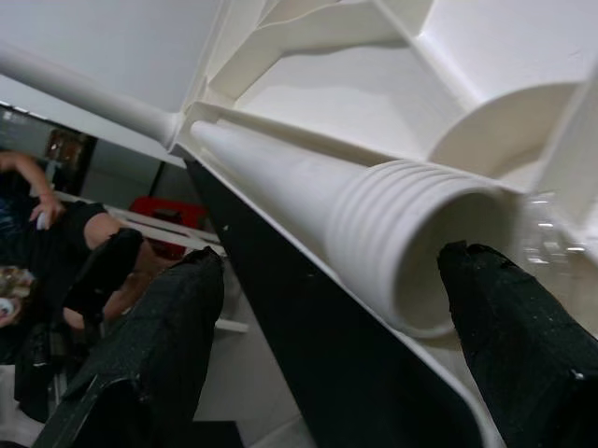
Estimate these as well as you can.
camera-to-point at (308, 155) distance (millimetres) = 164
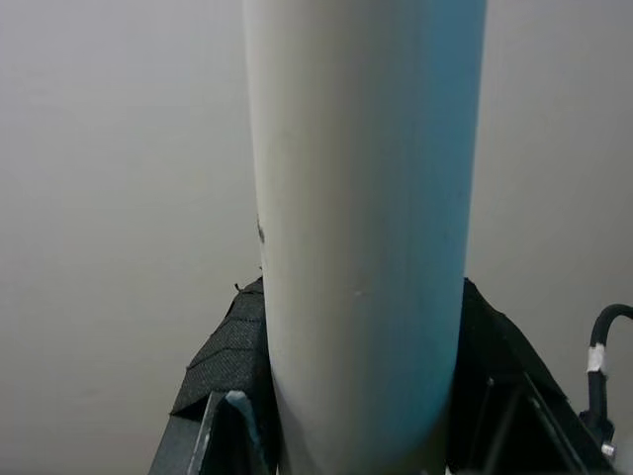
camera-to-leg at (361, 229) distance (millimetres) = 55
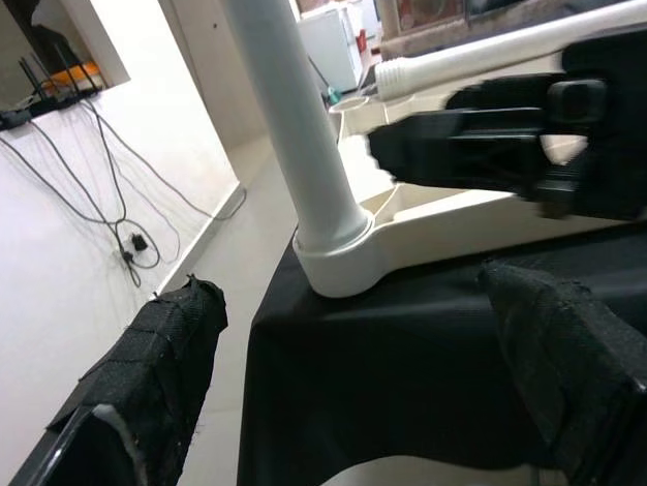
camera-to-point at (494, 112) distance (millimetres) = 134
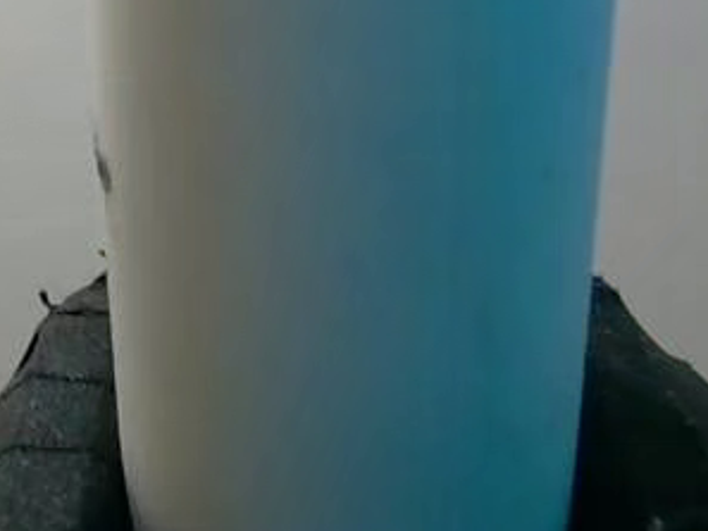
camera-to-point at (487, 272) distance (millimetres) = 59
